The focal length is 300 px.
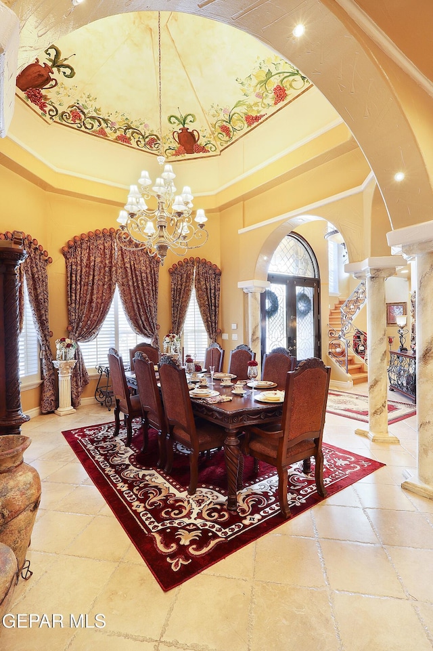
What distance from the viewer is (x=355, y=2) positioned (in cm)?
185

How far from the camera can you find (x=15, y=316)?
2.25m

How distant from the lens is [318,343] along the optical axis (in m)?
7.64

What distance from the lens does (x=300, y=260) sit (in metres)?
7.64

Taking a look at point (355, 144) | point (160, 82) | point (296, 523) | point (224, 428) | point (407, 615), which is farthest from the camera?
point (160, 82)

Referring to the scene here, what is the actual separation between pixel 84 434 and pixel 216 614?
10.3 ft

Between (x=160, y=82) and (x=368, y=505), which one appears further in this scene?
(x=160, y=82)

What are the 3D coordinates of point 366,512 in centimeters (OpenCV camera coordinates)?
(115, 143, 234)

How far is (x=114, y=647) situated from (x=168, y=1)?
10.7 ft

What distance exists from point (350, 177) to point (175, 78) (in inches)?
125

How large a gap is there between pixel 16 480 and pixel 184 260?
5.23 meters

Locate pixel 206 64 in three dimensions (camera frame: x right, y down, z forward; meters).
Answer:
(-0.16, -3.92, 4.58)

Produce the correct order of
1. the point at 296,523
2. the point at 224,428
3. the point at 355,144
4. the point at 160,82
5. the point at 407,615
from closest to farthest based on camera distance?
the point at 407,615, the point at 296,523, the point at 224,428, the point at 355,144, the point at 160,82

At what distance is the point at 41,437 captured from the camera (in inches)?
157

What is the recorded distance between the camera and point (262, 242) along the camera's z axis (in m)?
5.39

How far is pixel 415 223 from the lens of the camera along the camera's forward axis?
257cm

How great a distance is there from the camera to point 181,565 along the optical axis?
5.96 ft

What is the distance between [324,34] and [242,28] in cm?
52

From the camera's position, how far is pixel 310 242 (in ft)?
25.2

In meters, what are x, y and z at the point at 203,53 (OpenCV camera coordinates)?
(-0.19, -3.95, 4.44)

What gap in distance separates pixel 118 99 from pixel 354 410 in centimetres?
643

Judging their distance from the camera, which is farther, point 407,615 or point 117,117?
point 117,117

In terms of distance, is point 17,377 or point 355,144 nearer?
point 17,377
